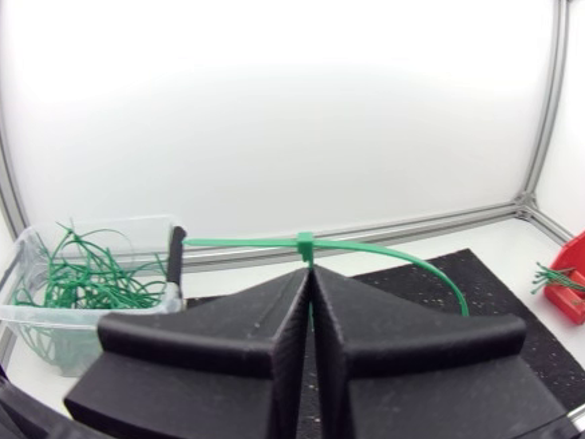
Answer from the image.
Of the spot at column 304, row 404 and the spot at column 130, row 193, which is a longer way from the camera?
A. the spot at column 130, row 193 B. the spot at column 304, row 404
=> A
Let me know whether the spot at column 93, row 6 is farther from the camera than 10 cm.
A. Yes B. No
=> A
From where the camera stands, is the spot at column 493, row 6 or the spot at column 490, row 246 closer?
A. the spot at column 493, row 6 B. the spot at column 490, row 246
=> A
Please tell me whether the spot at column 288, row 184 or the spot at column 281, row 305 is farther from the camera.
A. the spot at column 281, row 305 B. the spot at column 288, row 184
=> B
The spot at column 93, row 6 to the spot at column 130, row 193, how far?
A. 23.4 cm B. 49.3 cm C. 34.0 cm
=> C
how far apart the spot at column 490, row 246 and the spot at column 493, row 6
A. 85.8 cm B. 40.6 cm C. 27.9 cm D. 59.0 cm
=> D
